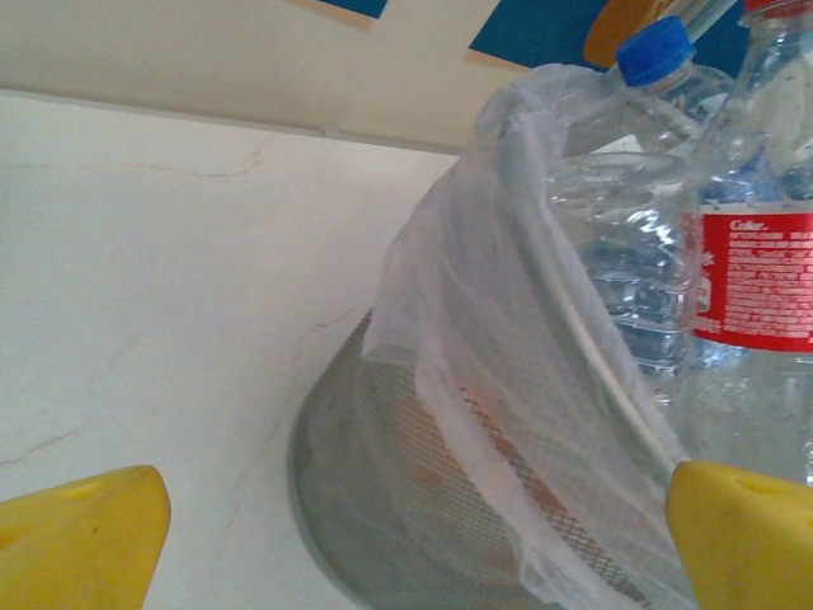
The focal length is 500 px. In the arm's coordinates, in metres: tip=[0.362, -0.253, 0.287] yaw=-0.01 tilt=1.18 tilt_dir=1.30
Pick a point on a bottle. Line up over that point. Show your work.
Bottle: at (746, 406)
Going straight down, the gripper lands: below the image
Gap right in the image: about 0.166 m
Gap up in the image: about 0.062 m
Image right, in the arm's axes = (cos(yaw), sin(yaw)) = (cos(-0.01), sin(-0.01)) = (1.000, -0.010)
Image up, in the arm's axes = (-sin(yaw), cos(yaw)) = (0.010, 1.000)
Move = gap right * image right + gap up * image up = 0.166 * (1.000, -0.010) + 0.062 * (0.010, 1.000) = (0.167, 0.060) m
Goal = tip + move = (0.362, -0.253) + (0.167, 0.060) = (0.529, -0.193) m
Length of the move = sqrt(0.167^2 + 0.060^2) = 0.177 m
Lined up before moving (within 0.02 m)? 0.177 >= 0.02, so no
